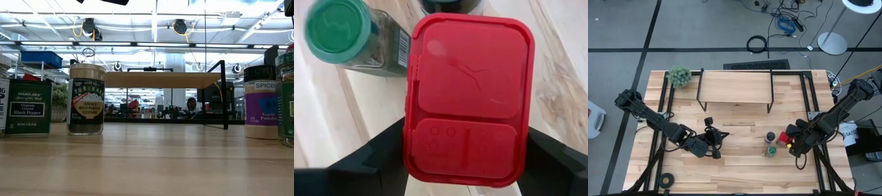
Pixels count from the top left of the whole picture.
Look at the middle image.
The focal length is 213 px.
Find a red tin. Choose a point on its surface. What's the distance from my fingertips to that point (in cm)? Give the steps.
Where the fingertips would meet: pixel (460, 125), depth ≈ 10.9 cm
Red tin: pixel (467, 99), depth ≈ 7.9 cm
Forward = object depth - fingertip depth = 7.9 - 10.9 = -3.0 cm
Right of the fingertips ≈ 0.0 cm
Down from the fingertips ≈ -1.5 cm
Straight-line distance = √(forward² + right² + down²) = √((-3.0)² + 0.0² + (-1.5)²) = 3.4 cm
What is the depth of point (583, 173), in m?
0.057
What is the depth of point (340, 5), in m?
0.129
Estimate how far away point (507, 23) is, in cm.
8.1
